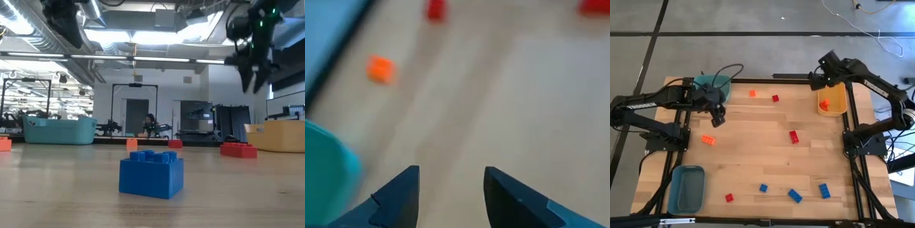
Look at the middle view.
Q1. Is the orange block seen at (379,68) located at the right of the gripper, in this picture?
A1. no

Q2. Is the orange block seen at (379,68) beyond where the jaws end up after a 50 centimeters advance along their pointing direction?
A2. no

